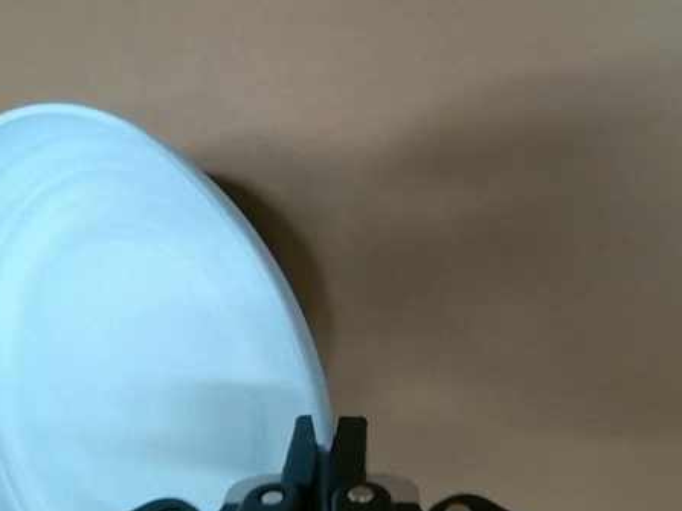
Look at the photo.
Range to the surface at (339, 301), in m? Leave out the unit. 0.382
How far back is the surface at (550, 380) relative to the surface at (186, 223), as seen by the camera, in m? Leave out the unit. 0.153
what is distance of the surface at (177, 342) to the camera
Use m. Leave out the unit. 0.209
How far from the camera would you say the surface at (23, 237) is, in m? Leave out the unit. 0.219
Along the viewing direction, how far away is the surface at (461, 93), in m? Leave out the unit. 0.320
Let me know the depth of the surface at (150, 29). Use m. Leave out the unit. 0.388
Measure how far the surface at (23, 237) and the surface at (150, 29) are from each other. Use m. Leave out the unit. 0.220
